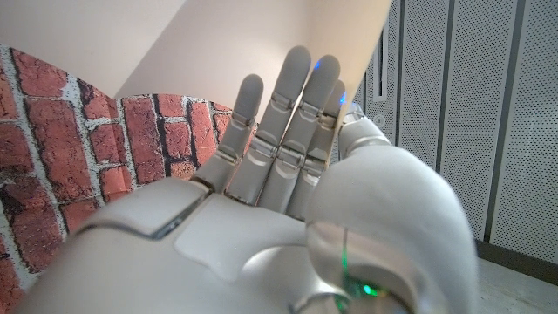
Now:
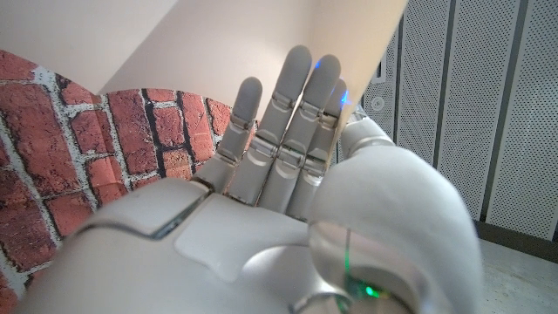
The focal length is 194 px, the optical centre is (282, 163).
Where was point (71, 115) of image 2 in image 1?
[91, 128]
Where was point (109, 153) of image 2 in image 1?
[121, 163]
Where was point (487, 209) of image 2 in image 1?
[491, 229]
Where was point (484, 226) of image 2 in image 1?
[487, 246]
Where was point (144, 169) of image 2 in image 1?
[152, 179]
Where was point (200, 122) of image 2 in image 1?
[207, 136]
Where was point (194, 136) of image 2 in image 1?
[201, 149]
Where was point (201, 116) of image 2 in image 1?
[208, 131]
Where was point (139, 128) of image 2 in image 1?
[150, 141]
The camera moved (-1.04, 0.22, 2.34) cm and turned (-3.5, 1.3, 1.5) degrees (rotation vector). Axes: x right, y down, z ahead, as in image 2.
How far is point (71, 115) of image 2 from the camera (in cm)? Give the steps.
Same point in image 1: (91, 128)
Lens distortion: small
With the camera's turn undone = (91, 128) rotated by (3.5, -1.3, -1.5) degrees = (79, 120)
Disparity in x = 79 − 71 = 8 px, too small to triangulate
Depth ≈ 37.1 cm
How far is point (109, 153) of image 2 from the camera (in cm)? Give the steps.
Same point in image 1: (121, 163)
Lens distortion: small
With the camera's turn undone = (121, 163) rotated by (3.5, -1.3, -1.5) degrees = (113, 155)
Disparity in x = 113 − 109 = 4 px, too small to triangulate
Depth ≈ 41.3 cm
